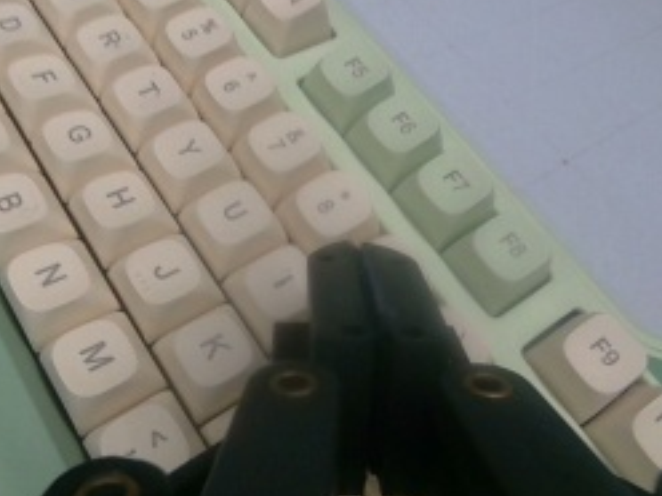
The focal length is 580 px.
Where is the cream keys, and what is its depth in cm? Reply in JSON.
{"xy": [198, 225], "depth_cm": 12.0}
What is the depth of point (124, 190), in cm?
12.0
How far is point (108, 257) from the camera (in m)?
0.115
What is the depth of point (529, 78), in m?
0.213
